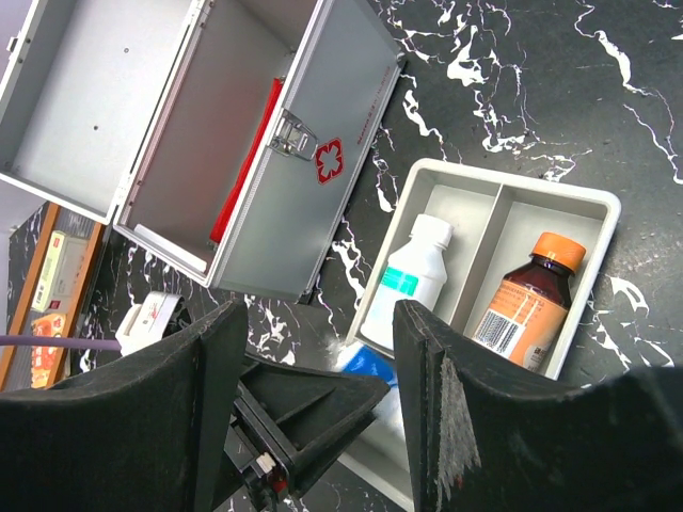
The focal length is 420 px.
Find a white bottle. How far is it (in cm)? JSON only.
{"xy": [413, 276], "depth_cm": 29.4}
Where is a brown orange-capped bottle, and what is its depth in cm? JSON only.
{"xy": [527, 309], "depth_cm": 24.9}
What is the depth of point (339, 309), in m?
0.374
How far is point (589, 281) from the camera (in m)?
0.243
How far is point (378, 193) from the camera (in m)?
0.377
